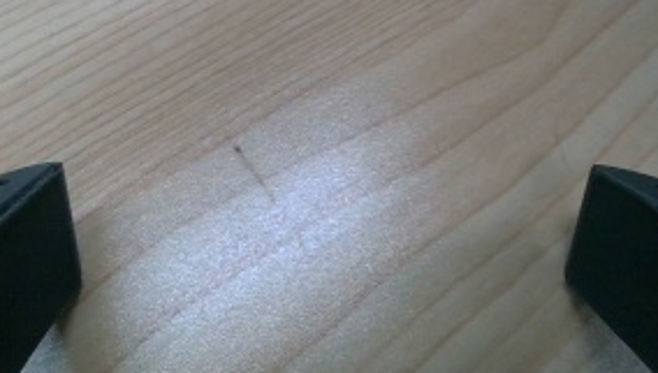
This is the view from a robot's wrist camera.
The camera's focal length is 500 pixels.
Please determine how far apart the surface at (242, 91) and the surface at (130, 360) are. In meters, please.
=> 0.059m.
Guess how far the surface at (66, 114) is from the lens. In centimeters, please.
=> 10.3cm.
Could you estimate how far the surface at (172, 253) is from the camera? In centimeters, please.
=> 9.4cm.
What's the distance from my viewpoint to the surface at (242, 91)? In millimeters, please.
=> 109mm.
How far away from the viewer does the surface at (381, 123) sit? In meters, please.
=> 0.109m.
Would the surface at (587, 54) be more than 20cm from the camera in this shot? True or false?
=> False.
